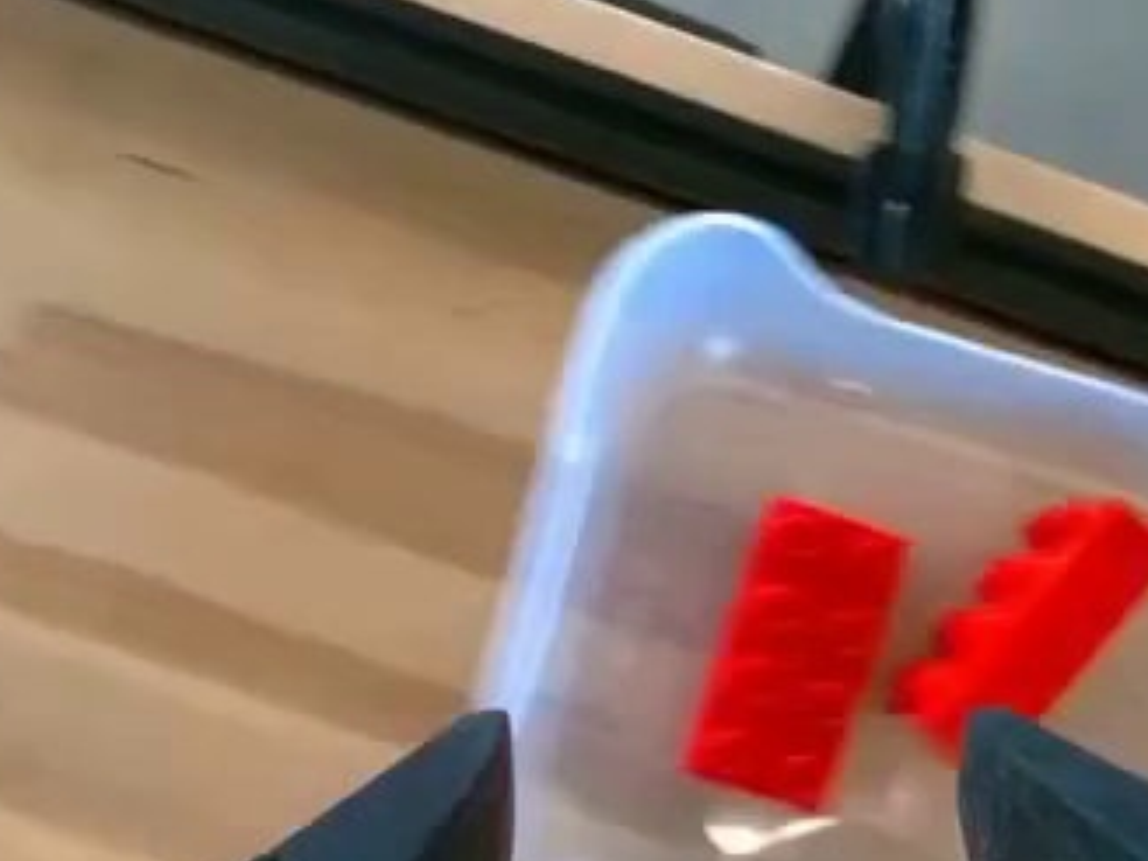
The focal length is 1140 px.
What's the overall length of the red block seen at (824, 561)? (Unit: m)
0.063
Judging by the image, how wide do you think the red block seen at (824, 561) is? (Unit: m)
0.032
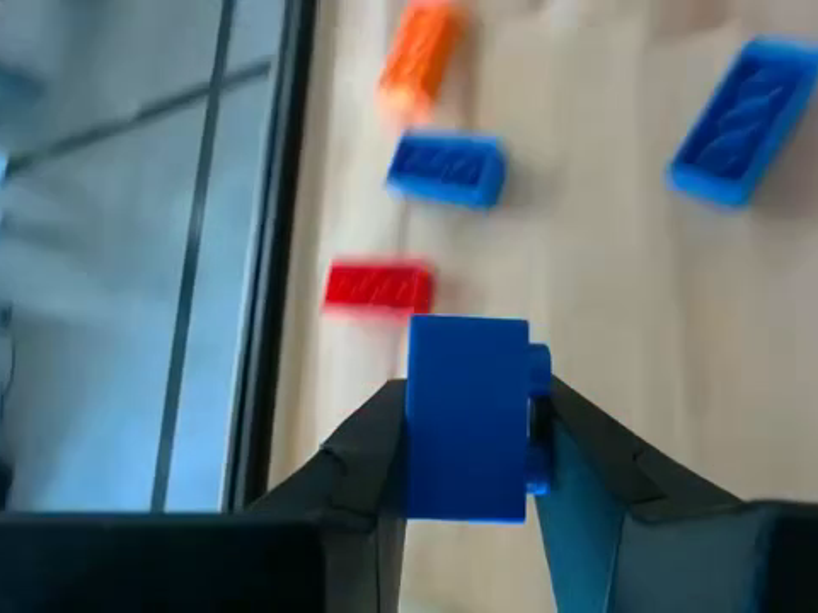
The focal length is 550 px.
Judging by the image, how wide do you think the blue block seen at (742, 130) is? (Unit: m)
0.034
